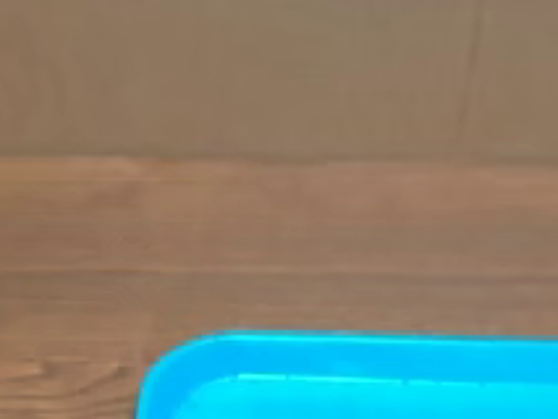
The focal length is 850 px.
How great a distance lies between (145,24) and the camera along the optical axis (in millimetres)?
592

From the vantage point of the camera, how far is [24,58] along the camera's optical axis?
23.51 inches

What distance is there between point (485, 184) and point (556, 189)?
0.04 metres

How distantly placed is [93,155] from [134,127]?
1.47 inches

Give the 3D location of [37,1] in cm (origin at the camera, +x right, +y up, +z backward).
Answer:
(-16.7, 14.3, -58.0)

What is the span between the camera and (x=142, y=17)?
23.23 inches

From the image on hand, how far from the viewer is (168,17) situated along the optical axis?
0.59 m

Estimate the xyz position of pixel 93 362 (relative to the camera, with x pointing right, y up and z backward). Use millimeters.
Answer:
(-89, -73, -396)

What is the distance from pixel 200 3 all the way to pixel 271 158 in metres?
0.12

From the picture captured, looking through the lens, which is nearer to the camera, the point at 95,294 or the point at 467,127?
the point at 95,294

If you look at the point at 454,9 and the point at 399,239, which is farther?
the point at 454,9

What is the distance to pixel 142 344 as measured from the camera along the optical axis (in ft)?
1.35

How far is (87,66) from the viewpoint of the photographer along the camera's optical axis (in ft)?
1.97

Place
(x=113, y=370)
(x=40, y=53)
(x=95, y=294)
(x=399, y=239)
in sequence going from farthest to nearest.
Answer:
(x=40, y=53) > (x=399, y=239) > (x=95, y=294) > (x=113, y=370)

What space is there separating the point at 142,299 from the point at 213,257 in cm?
6.1

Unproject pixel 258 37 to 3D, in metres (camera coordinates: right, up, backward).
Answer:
(-0.017, 0.117, -0.602)

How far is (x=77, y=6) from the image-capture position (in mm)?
584

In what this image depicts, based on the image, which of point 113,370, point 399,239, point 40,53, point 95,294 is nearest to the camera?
point 113,370

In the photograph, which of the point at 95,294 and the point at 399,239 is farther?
the point at 399,239

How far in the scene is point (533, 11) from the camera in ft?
1.99

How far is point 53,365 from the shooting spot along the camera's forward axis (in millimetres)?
392

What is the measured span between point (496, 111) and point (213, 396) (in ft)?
1.16

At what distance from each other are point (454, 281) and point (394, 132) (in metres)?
0.18
